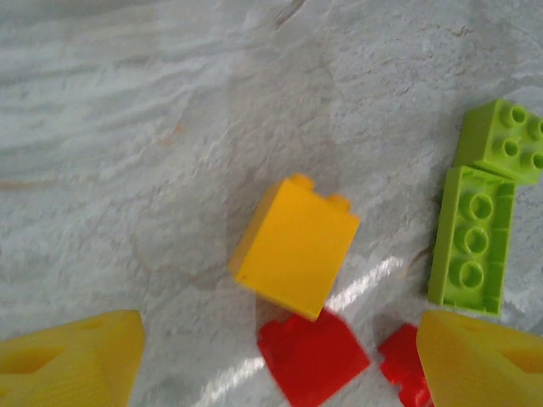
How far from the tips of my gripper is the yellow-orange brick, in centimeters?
2.9 cm.

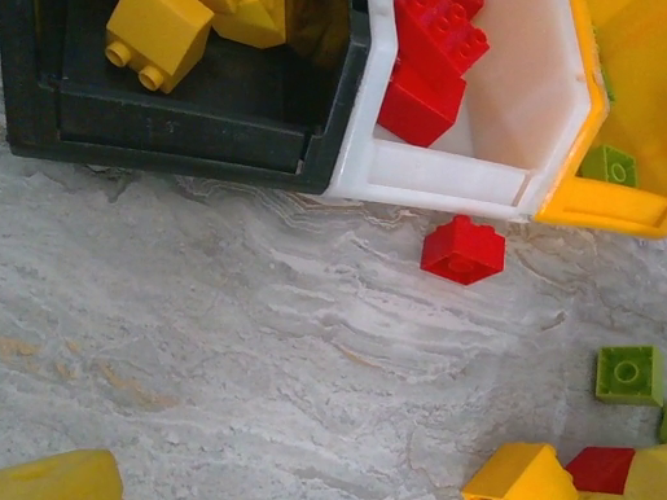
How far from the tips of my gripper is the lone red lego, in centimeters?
17.5 cm.

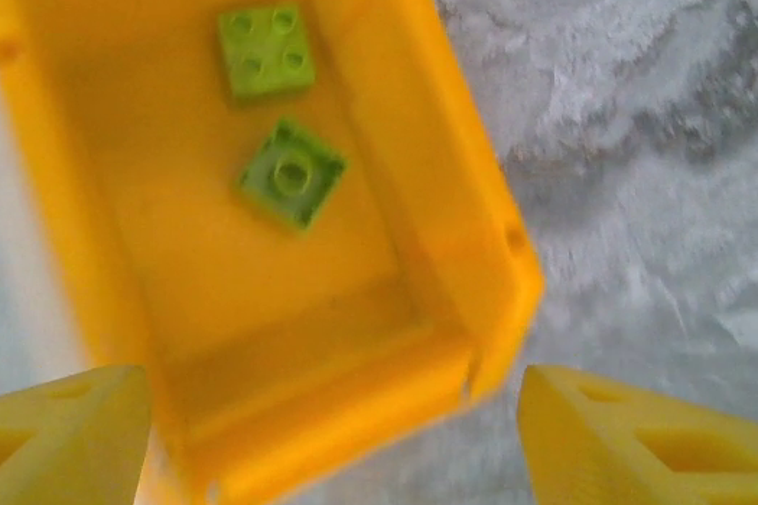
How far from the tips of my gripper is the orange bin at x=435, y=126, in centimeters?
10.0 cm.

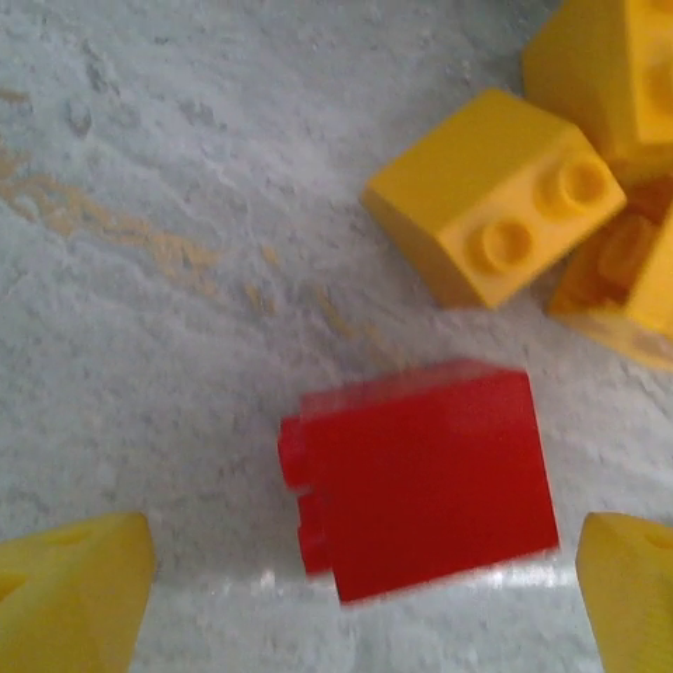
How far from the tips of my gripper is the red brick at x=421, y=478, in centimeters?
1.6 cm.

